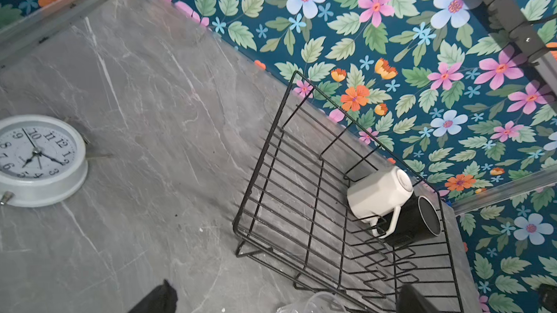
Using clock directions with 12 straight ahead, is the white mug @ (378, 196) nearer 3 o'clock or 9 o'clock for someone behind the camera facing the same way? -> 3 o'clock
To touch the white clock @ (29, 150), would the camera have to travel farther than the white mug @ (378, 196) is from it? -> No
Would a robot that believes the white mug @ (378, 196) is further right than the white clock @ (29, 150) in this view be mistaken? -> No
